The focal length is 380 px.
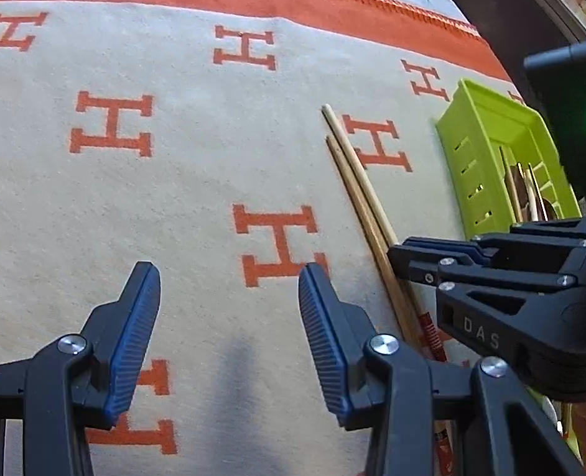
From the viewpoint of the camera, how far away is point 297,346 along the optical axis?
184mm

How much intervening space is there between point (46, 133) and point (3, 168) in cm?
3.3

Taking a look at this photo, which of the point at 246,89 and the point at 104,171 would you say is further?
the point at 246,89

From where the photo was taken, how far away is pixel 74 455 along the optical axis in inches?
1.96

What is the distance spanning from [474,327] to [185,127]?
18.0 centimetres

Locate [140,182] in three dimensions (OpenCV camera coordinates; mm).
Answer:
(-78, -27, 184)

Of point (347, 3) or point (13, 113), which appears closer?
point (13, 113)

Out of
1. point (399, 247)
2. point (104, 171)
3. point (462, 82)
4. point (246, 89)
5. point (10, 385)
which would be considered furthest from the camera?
point (462, 82)

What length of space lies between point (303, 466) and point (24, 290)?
15.3 cm

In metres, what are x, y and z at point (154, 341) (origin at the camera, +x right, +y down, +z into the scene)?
(-0.059, 0.048, 0.159)

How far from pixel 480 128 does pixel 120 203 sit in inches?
9.30

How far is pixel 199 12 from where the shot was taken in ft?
0.819

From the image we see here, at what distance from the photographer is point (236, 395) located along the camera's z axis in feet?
0.538

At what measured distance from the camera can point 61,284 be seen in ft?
0.494

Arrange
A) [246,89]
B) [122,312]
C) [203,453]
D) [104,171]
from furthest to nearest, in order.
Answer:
[246,89] → [104,171] → [203,453] → [122,312]

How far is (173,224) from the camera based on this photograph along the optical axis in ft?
0.600

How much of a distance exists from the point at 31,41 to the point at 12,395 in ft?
0.775

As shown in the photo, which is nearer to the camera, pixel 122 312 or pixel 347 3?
pixel 122 312

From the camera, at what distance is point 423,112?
0.296 metres

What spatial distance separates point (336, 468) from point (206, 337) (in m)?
0.095

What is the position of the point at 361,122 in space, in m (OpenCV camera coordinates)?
(0.051, -0.080, 0.262)

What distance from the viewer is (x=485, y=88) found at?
26.9cm

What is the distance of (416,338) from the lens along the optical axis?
20.8cm
